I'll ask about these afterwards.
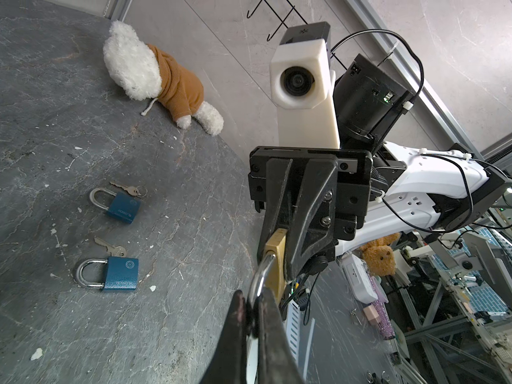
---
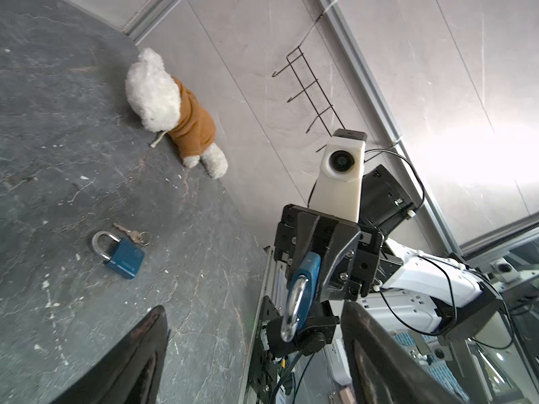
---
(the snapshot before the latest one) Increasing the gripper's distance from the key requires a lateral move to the right.
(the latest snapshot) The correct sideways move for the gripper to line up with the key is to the left.
